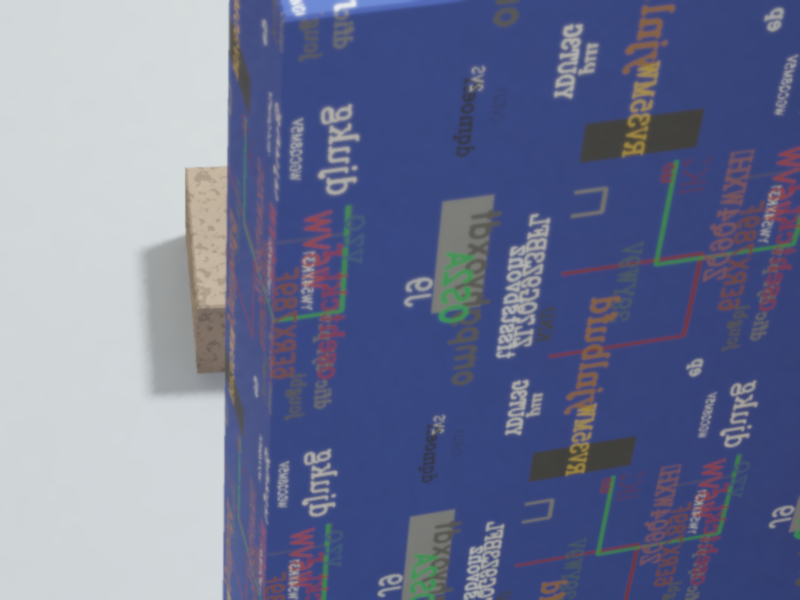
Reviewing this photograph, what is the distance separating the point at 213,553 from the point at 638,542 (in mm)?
162

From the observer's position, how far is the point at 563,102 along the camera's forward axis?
0.50m

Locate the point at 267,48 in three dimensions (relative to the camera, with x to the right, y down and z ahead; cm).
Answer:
(-2.8, -5.3, 48.8)

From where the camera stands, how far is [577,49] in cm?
49.3

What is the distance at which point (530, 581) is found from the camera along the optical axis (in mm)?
632

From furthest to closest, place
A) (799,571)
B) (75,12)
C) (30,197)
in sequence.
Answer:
(75,12), (30,197), (799,571)

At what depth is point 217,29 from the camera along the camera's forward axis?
0.92 meters

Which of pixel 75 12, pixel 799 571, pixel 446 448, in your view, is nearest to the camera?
pixel 446 448

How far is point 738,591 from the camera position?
66.2cm

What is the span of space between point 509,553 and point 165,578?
0.491ft

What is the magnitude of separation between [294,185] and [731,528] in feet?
0.66

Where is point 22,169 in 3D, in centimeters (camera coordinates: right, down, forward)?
(-13.9, -4.8, 85.2)

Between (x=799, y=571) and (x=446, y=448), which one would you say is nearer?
(x=446, y=448)

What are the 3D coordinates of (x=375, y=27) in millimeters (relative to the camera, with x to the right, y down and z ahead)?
(-5, -56, 474)

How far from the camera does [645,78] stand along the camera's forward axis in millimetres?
505

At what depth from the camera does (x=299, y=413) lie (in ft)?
1.82

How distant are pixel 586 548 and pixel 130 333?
230mm

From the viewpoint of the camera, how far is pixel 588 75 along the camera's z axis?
0.50 meters

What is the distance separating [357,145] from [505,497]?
13.9cm

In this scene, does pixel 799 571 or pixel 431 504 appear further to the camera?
pixel 799 571

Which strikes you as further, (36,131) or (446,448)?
(36,131)

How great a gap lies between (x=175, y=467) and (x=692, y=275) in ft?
0.84

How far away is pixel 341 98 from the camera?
486 millimetres
